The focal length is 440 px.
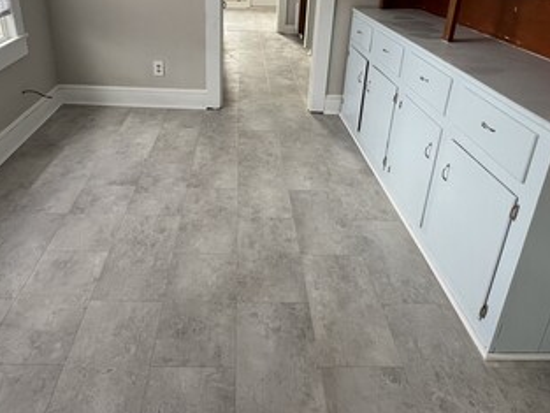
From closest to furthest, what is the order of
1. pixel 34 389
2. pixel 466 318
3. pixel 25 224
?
pixel 34 389 → pixel 466 318 → pixel 25 224

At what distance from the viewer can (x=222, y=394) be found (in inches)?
62.7

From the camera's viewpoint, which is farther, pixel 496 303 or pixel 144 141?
pixel 144 141

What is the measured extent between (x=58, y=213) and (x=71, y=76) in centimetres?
174

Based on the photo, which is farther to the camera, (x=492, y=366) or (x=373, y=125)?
(x=373, y=125)

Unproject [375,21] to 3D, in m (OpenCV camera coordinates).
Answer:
(0.65, -1.21, 2.73)

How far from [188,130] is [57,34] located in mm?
1379

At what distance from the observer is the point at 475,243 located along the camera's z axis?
5.83 ft

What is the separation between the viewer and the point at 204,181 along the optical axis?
2.72 meters

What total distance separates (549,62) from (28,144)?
3.16 meters

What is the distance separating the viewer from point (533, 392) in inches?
67.0

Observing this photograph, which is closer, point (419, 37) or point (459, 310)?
point (459, 310)

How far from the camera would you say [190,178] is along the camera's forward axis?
2.75m

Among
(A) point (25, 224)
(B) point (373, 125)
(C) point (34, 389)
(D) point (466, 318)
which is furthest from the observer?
(B) point (373, 125)

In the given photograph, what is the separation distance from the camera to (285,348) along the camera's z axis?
177 centimetres

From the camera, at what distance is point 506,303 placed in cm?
163

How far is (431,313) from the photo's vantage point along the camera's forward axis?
6.43ft

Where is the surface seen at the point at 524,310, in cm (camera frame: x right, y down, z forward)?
(85, 33, 165)

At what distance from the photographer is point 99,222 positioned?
7.58 feet

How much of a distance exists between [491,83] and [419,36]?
2.89 ft

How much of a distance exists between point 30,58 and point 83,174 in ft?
3.73

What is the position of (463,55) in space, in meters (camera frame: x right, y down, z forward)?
(0.87, -0.72, 2.00)

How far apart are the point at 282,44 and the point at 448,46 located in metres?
3.96
